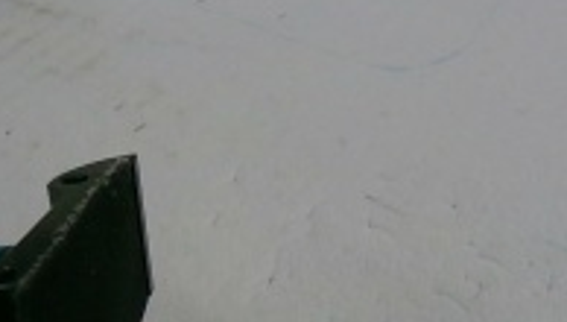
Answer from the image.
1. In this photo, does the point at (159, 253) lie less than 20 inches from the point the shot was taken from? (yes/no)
Yes.
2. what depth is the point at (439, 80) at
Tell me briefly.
From the lens, the point at (439, 80) is about 9.5 inches away.
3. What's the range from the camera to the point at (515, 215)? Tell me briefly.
Looking through the camera, the point at (515, 215) is about 7.5 inches away.
